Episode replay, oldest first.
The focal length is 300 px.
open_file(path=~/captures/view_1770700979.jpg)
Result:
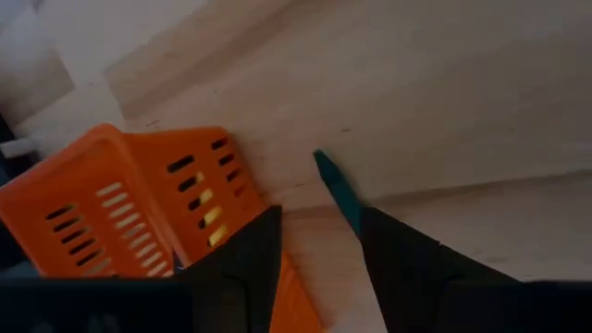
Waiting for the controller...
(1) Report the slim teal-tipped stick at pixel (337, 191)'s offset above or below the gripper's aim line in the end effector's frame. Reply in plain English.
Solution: On the wrist cam picture, the slim teal-tipped stick at pixel (337, 191) is away from where the fingers aim, vertically, by 0.005 metres up.
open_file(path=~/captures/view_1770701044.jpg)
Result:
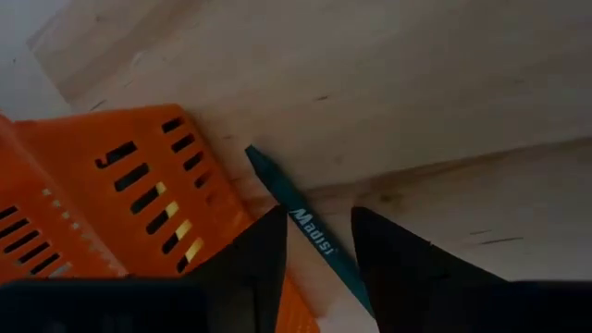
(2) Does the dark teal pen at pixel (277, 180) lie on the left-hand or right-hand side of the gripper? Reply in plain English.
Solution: Relative to the gripper, the dark teal pen at pixel (277, 180) is on the left.
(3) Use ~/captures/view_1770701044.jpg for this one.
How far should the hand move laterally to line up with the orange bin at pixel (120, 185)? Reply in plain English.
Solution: The side-to-side move that centers the gripper on the orange bin at pixel (120, 185) is 0.054 metres left.
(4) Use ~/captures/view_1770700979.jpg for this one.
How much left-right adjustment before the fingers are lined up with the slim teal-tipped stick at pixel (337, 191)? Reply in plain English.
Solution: The left/right displacement of the slim teal-tipped stick at pixel (337, 191) relative to the tool tip is 0.006 metres right.
